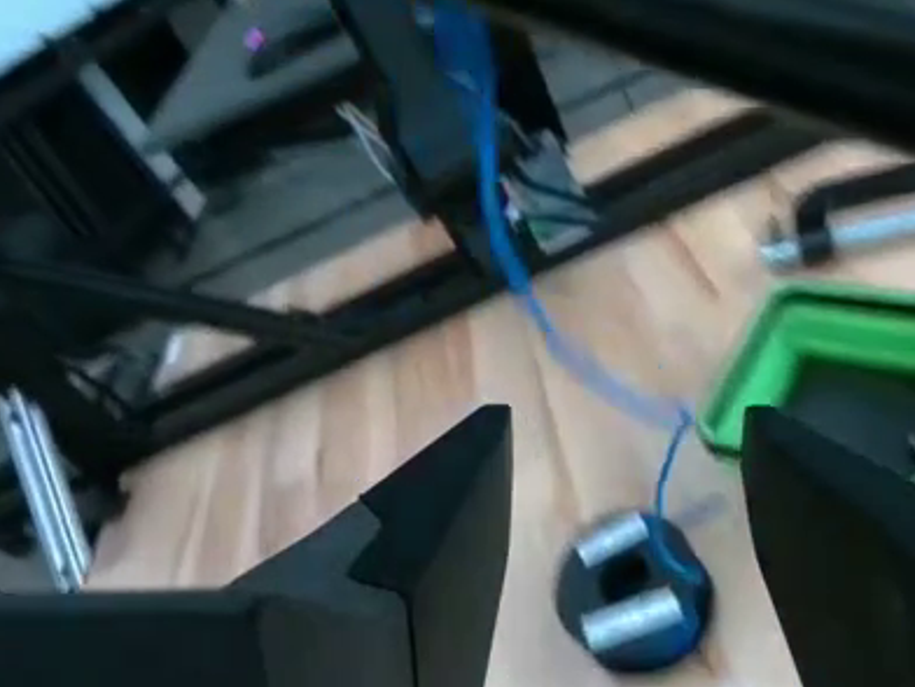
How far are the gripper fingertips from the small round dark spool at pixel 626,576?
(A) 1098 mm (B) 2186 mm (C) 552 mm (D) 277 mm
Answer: (D) 277 mm
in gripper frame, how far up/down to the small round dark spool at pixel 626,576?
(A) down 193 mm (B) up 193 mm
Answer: (A) down 193 mm
